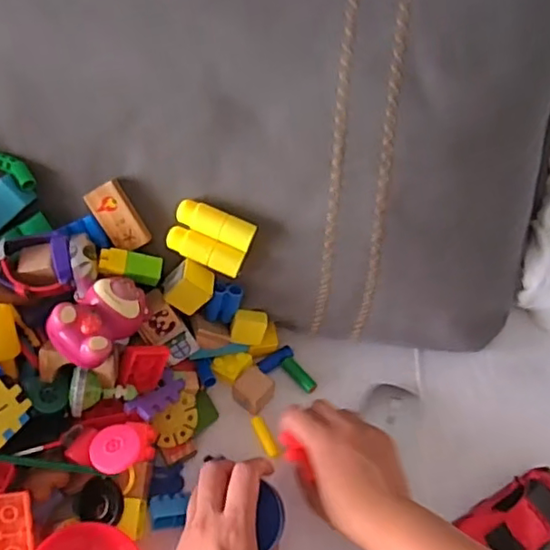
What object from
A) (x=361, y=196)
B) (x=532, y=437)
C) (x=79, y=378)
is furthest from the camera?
(x=532, y=437)

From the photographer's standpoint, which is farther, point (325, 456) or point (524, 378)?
point (524, 378)

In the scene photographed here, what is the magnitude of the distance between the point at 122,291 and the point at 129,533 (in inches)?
7.74

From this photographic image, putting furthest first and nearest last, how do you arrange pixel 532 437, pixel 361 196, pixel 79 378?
pixel 532 437, pixel 361 196, pixel 79 378

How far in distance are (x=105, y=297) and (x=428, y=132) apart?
0.295m

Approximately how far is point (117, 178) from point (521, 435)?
440mm

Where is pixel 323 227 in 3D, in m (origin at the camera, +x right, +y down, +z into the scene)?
(0.040, -0.039, 0.502)

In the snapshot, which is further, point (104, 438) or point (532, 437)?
point (532, 437)

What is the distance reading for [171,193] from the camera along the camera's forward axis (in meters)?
0.500

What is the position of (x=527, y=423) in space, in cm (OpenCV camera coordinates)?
(24.0, 14.3, 57.1)

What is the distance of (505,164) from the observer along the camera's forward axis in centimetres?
53.4

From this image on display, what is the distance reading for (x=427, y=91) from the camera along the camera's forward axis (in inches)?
19.30

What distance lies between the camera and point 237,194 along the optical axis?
50.1 cm

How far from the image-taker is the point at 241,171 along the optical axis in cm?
49.9

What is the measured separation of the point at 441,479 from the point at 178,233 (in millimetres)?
318

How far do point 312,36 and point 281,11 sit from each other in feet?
0.103

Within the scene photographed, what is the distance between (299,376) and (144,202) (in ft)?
0.724

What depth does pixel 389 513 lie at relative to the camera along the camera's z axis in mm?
418

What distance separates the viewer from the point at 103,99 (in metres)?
0.491

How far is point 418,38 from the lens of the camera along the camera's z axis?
1.563ft

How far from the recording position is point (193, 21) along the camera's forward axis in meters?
0.476

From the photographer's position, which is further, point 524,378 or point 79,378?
point 524,378

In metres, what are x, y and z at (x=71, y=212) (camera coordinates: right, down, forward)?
(-0.180, -0.054, 0.505)
